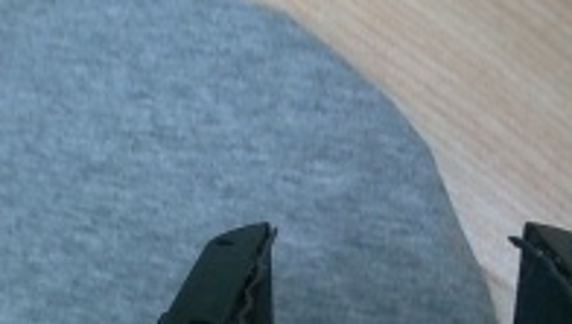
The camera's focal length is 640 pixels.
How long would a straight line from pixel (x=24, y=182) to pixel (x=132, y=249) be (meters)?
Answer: 0.027
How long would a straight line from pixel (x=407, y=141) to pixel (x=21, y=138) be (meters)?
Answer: 0.078
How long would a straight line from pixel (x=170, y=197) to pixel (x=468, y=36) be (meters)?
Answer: 0.072
